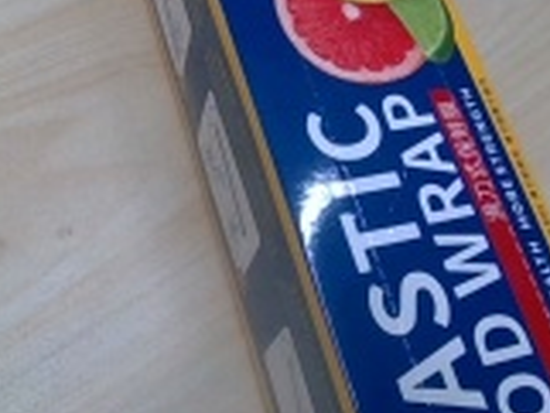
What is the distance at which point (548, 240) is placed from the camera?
0.461 ft

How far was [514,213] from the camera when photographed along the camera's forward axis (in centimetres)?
14.0

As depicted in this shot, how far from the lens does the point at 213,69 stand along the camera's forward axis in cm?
15.7

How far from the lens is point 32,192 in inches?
6.88

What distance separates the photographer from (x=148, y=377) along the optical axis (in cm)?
16.1

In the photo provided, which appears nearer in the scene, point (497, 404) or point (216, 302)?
point (497, 404)

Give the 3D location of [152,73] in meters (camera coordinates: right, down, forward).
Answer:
(-0.033, -0.035, 0.199)

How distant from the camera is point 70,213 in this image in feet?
0.574

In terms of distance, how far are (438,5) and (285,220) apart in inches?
2.41

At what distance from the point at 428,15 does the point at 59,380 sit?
0.358ft

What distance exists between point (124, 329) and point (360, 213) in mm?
65

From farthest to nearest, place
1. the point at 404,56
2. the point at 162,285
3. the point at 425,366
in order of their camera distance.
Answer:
1. the point at 162,285
2. the point at 404,56
3. the point at 425,366

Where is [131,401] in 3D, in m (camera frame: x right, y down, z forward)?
(-0.032, 0.043, 0.158)

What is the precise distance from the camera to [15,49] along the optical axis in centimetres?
19.2

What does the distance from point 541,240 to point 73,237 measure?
10.2 cm

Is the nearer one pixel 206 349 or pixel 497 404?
pixel 497 404

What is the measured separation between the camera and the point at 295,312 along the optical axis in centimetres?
13.4
